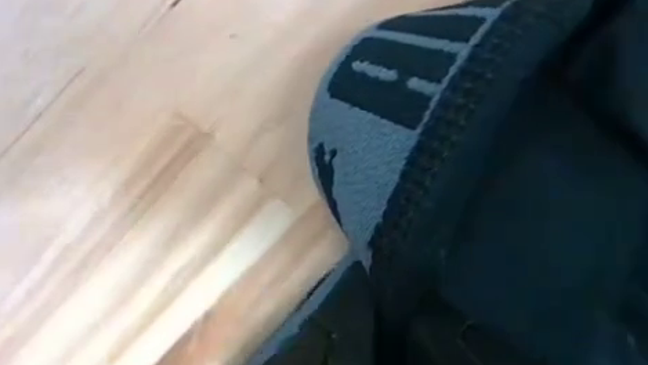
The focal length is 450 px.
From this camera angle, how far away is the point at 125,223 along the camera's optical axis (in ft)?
0.353

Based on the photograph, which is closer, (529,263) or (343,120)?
(343,120)

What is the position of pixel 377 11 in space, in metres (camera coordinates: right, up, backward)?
(0.013, 0.041, -0.110)

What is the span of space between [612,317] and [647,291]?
16mm

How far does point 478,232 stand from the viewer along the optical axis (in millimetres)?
139

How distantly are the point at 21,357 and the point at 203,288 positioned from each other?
0.047 m

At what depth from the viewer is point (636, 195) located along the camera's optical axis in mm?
150

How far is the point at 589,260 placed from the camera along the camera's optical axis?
148 millimetres

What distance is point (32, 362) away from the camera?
0.368 ft

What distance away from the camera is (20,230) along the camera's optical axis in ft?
0.327

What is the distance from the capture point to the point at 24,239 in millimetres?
101

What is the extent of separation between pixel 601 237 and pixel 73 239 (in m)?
0.159

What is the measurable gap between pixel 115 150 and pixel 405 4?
7.7 cm

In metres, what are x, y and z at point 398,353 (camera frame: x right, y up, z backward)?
(0.013, -0.030, -0.078)

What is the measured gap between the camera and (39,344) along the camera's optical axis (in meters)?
0.111

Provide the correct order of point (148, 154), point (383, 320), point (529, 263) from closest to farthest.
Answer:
1. point (383, 320)
2. point (148, 154)
3. point (529, 263)

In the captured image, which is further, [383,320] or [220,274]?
[220,274]
